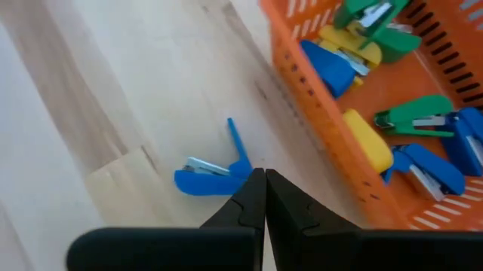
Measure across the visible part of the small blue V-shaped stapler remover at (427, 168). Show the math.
Physical size ≈ 2.4 cm
Edge pixels: (419, 192), (433, 154)
Size in pixels = √((433 - 419)² + (192 - 154)²) = 40 px
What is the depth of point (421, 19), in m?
0.150
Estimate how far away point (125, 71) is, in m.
0.151
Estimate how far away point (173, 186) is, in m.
0.145
